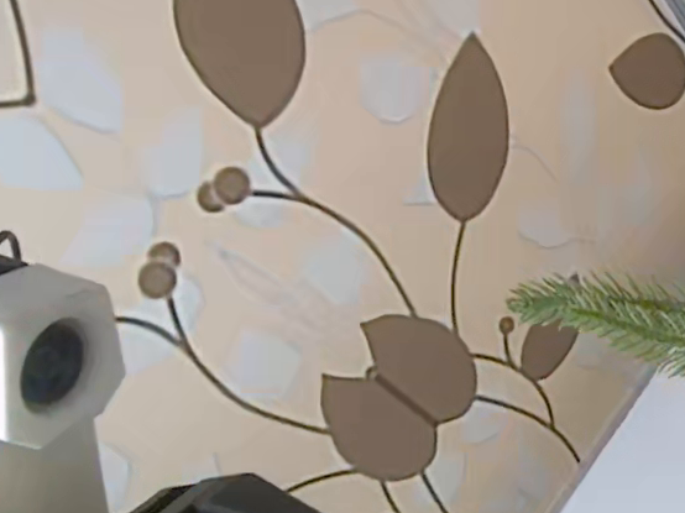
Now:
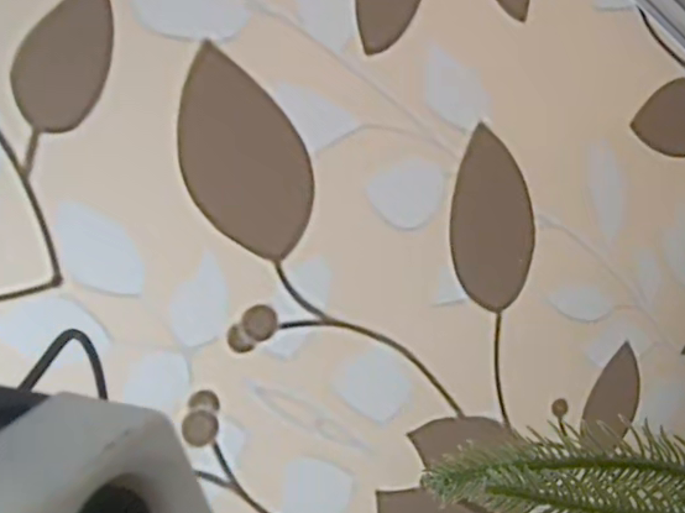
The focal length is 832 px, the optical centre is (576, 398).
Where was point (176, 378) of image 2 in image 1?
[139, 225]
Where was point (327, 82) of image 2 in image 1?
out of view
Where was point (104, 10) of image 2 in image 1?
out of view
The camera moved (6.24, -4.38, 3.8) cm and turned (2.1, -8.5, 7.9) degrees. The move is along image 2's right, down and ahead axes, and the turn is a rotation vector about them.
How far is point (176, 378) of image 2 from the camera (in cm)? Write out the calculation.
Match in image 1: (139, 225)
Lens distortion: small, but non-square pixels can throw off triangulation
Depth ≈ 64.6 cm
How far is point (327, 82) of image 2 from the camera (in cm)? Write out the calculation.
Match in image 1: out of view, so can't triangulate
Depth ≈ 65.6 cm
